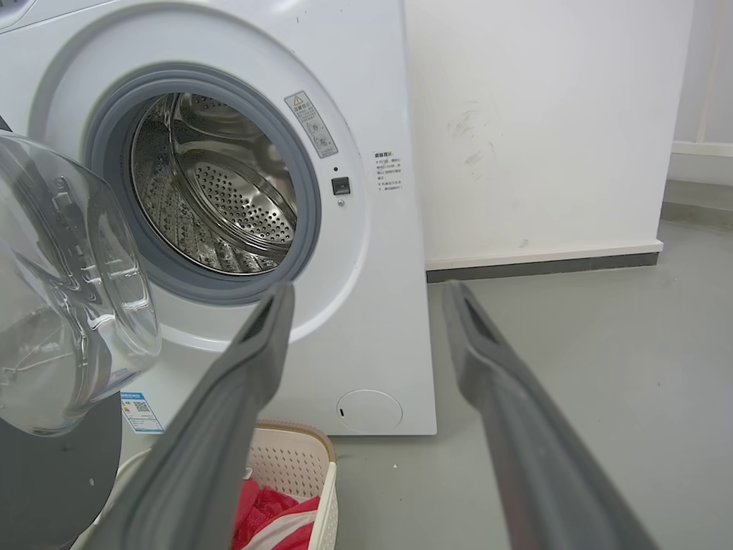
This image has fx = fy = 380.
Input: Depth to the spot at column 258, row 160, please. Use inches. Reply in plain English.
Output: From the lens, the spot at column 258, row 160 is about 33.6 inches away.
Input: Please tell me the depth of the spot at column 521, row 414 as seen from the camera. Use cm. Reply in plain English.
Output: Seen from the camera, the spot at column 521, row 414 lies at a depth of 7.1 centimeters.
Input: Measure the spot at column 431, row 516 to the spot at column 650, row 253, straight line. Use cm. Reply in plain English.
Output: Going straight from the spot at column 431, row 516 to the spot at column 650, row 253 covers 97.7 centimeters.
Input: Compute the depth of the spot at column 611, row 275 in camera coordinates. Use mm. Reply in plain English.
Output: The spot at column 611, row 275 appears at a camera distance of 1081 millimeters.
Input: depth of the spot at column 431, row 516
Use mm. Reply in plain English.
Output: The spot at column 431, row 516 is at a depth of 579 millimeters.
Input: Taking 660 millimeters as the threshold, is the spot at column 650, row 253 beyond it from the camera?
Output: yes
